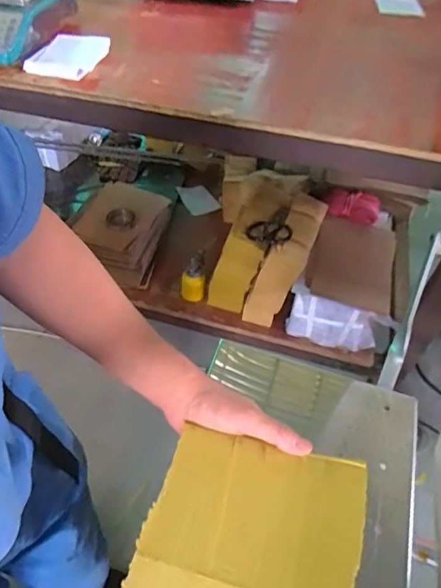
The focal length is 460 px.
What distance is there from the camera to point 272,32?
3.519 ft

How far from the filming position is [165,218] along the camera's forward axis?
130.2 centimetres

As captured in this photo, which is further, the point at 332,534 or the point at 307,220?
the point at 307,220

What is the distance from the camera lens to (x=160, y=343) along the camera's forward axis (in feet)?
1.354

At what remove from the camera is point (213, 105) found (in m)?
0.818

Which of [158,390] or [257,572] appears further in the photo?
[158,390]

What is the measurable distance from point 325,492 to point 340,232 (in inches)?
33.44

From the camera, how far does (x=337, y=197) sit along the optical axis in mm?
1209

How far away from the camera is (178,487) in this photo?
1.247 ft

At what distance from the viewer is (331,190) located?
1.218m

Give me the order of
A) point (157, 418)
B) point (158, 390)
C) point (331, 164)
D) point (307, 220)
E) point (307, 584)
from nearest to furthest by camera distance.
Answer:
1. point (307, 584)
2. point (158, 390)
3. point (331, 164)
4. point (307, 220)
5. point (157, 418)

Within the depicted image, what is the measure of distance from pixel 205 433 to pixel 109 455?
905 millimetres

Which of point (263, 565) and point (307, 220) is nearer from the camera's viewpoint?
point (263, 565)

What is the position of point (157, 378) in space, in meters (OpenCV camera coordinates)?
(-0.058, 0.077, 0.409)

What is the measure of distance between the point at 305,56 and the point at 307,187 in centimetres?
30.6

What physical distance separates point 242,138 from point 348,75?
358mm

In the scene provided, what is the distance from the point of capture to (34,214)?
35.6cm

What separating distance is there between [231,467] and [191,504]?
1.87 inches

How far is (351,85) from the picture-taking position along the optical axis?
38.17 inches

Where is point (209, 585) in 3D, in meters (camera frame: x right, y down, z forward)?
(-0.009, 0.216, 0.334)

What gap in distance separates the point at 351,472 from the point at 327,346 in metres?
0.733

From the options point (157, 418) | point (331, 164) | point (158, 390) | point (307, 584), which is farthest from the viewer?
point (157, 418)

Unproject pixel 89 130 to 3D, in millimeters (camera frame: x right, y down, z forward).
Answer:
(-462, -569, 1575)
